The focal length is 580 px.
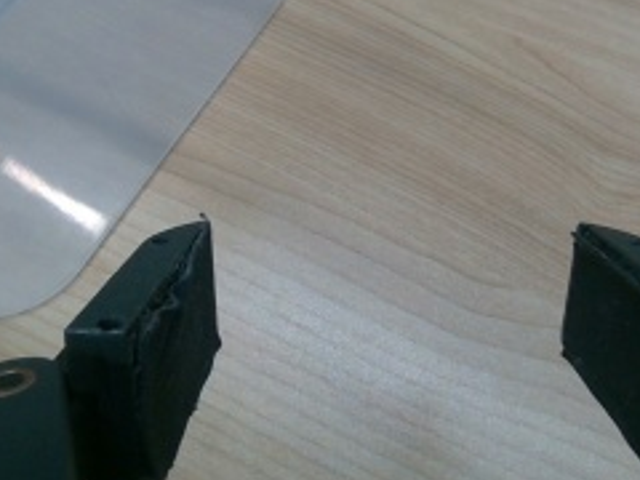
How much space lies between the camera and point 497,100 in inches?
7.98

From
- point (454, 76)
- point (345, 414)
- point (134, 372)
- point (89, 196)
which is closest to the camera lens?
point (134, 372)

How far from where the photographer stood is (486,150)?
19.4cm

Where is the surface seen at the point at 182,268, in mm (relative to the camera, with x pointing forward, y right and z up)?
(88, -21, -4)

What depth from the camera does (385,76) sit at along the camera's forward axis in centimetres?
20.6

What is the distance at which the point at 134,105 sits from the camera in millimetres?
198

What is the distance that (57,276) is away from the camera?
0.173 meters

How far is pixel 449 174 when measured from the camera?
19.0 cm

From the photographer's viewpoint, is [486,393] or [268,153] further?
[268,153]

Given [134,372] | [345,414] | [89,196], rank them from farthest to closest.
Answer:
[89,196] > [345,414] > [134,372]

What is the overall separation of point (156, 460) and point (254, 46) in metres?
0.168

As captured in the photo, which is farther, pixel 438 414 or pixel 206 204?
pixel 206 204

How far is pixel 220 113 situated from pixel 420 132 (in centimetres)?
6.9

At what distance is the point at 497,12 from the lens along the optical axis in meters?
0.220

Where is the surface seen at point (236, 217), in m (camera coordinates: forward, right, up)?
(0.182, -0.026, 0.007)

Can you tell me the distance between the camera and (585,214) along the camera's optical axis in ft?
0.608

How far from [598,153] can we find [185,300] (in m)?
0.163

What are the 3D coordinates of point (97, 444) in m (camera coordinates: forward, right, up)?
(0.072, -0.027, -0.025)

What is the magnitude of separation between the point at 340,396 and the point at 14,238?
10.9cm

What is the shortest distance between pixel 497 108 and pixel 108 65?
0.138 meters

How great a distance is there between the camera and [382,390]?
0.162 meters

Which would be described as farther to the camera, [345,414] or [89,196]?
[89,196]

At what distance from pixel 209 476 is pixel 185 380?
0.078 meters
